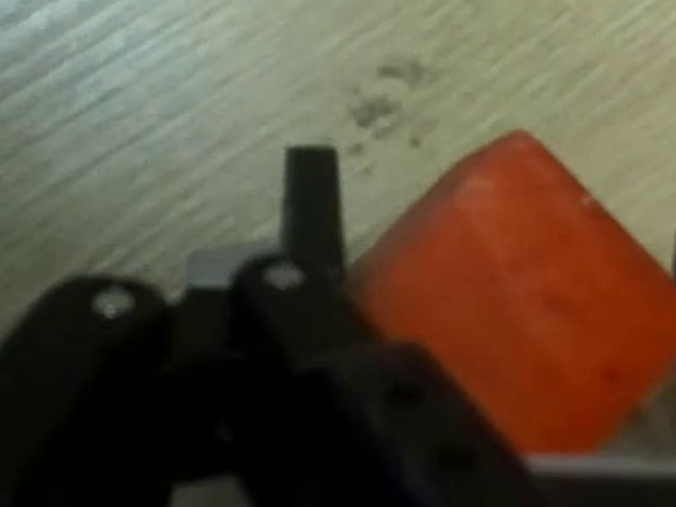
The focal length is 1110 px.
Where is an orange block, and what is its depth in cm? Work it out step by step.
Pixel: (513, 282)
Opposite edges: (424, 200), (634, 409)
Apparent size = √((634 − 424)² + (409 − 200)²) = 296 px
Physical size ≈ 4.2 cm
Depth = focal length × physical size ÷ apparent size = 1110 × 4.2 ÷ 296 = 15.8 cm
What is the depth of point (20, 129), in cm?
21.3
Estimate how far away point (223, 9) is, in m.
0.22
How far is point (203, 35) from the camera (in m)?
0.22
